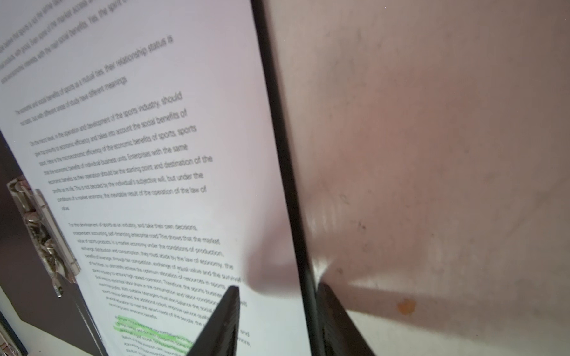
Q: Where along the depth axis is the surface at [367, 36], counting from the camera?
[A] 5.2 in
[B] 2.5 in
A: [B] 2.5 in
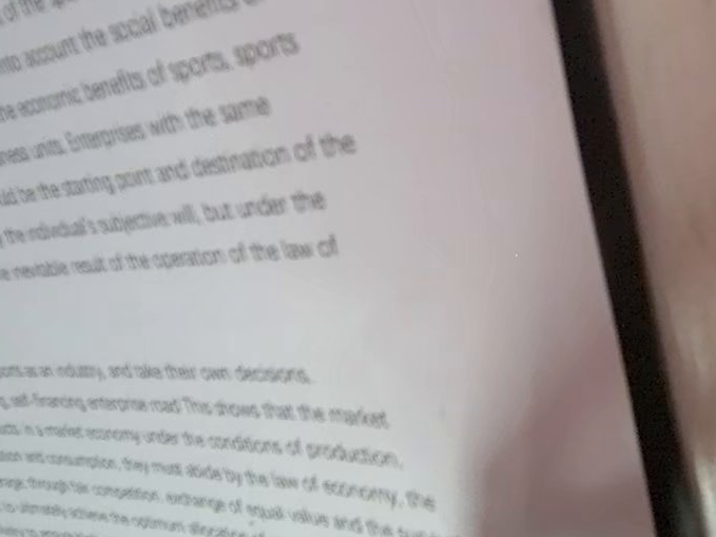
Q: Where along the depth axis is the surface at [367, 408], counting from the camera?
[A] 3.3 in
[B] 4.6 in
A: [B] 4.6 in
